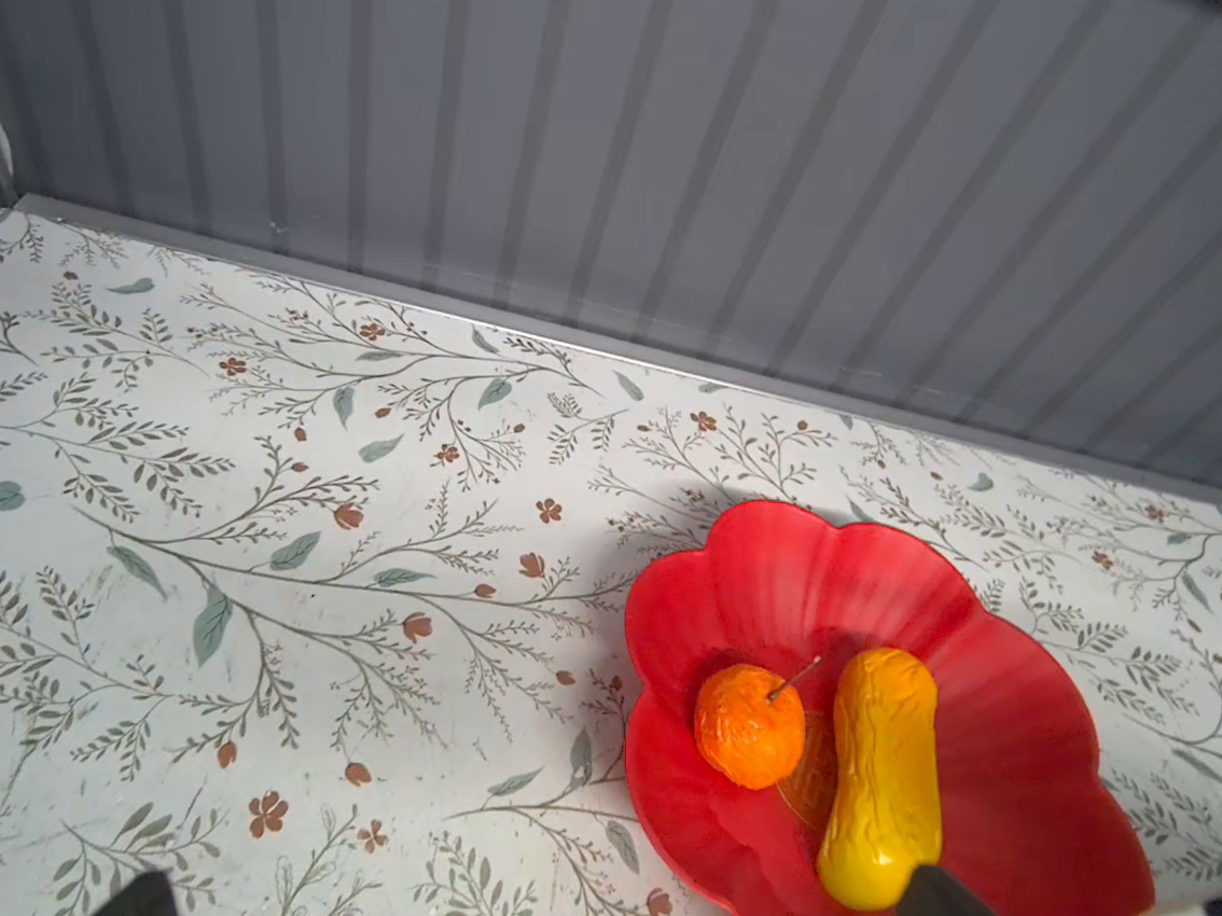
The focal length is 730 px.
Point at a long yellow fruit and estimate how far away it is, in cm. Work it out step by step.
Position in the image: (884, 820)
Edges: (838, 775), (937, 786)
Apparent size = √((937 − 838)² + (786 − 775)²) = 100 px
Actual size ≈ 4.3 cm
Depth = focal length × actual size / apparent size = 730 × 4.3 / 100 = 31.4 cm
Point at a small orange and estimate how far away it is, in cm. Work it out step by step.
Position in the image: (747, 730)
Edges: (694, 727), (805, 727)
Apparent size = 805 − 694 = 111 px
Actual size ≈ 5.1 cm
Depth = focal length × actual size / apparent size = 730 × 5.1 / 111 = 33.5 cm
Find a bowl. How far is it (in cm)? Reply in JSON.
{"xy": [797, 586], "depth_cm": 41.0}
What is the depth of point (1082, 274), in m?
0.50
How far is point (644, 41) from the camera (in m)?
0.42
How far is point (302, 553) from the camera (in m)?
0.38
